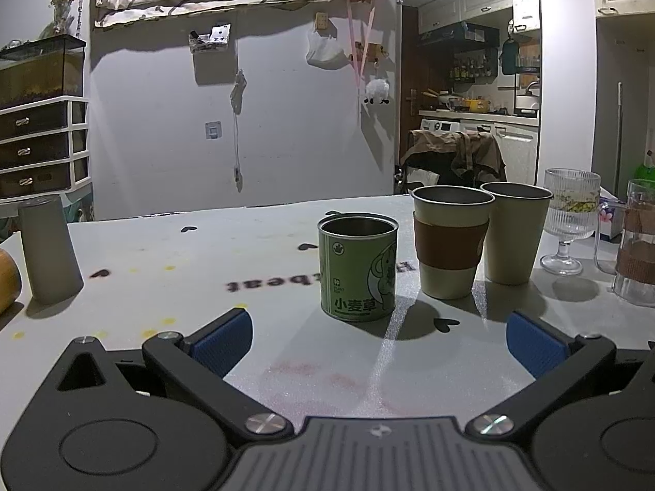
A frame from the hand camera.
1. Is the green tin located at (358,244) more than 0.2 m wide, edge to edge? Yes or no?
No
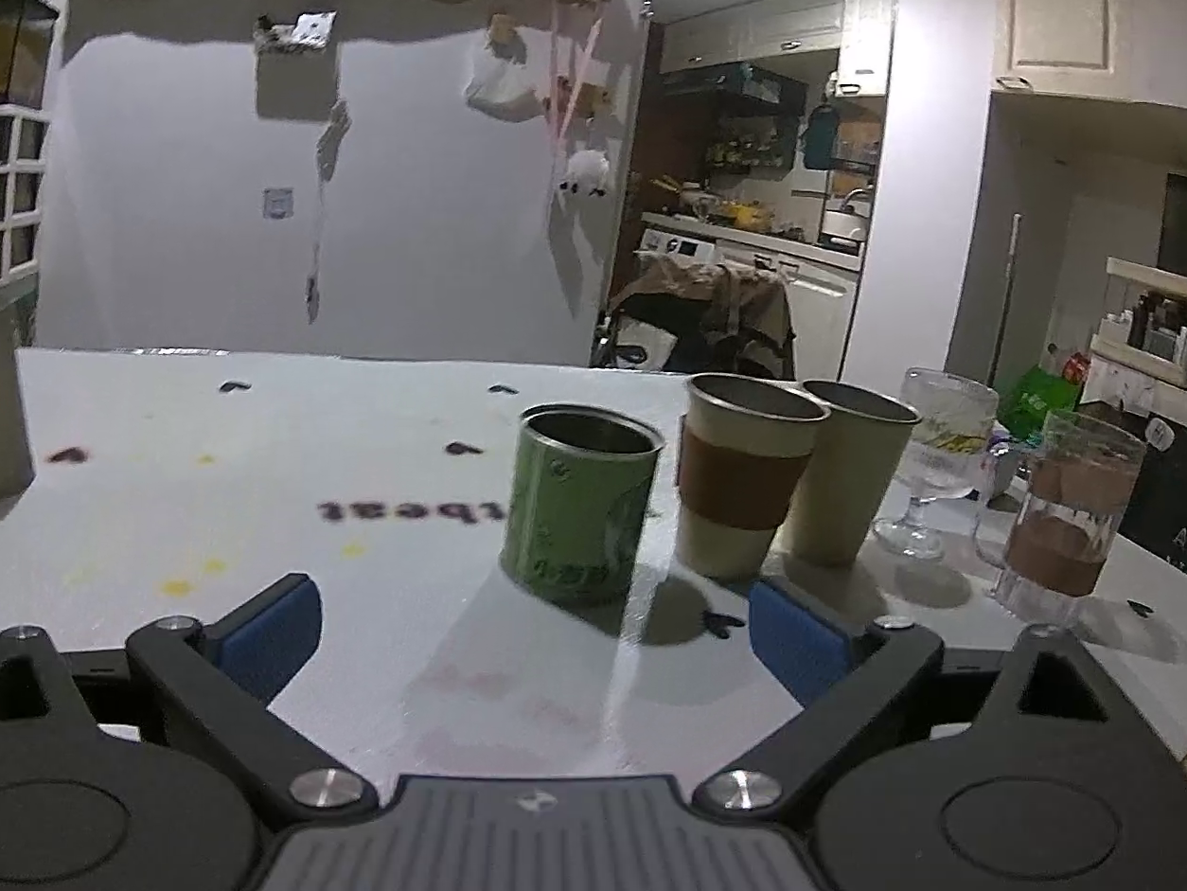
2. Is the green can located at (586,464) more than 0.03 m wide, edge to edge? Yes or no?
Yes
